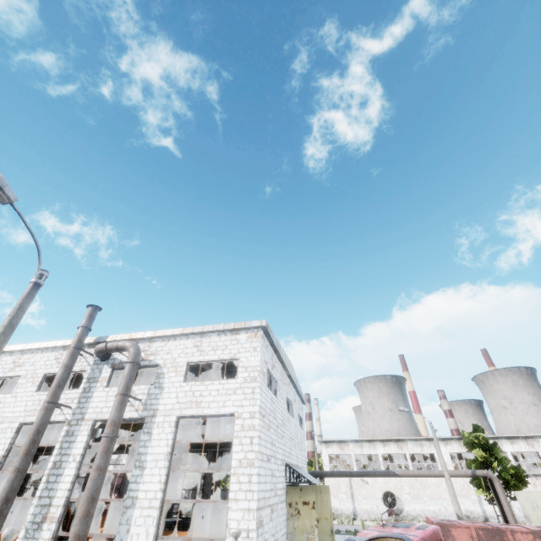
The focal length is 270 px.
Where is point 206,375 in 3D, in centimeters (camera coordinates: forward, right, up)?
(2170, -512, -844)

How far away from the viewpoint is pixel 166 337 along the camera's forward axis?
1548 cm

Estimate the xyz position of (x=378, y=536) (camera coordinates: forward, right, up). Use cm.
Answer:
(937, 373, -921)

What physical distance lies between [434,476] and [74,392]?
1216 inches

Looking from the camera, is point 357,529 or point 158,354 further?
point 357,529

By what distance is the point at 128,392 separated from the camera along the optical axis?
12852 millimetres

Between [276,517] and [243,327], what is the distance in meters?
8.91

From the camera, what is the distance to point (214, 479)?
2628 cm

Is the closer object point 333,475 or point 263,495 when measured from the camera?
point 263,495

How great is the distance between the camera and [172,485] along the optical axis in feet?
87.7

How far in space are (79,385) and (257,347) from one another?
19507 millimetres

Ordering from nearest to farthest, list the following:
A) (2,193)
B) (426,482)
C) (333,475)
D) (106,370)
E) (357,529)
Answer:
1. (2,193)
2. (106,370)
3. (333,475)
4. (357,529)
5. (426,482)

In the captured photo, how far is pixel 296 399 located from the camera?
959 inches

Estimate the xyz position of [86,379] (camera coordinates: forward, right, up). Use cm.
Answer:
(1498, -1018, -601)

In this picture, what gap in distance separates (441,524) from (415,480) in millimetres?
37872

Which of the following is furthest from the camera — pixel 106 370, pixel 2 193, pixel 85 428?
pixel 106 370

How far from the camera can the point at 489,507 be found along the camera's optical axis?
36656 millimetres

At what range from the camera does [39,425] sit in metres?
12.6

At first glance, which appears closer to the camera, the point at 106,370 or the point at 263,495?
the point at 263,495

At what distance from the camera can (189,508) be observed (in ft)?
147

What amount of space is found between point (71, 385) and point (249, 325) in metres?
18.9

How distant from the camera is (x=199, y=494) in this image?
46.0 meters

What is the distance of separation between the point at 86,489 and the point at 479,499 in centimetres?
5048
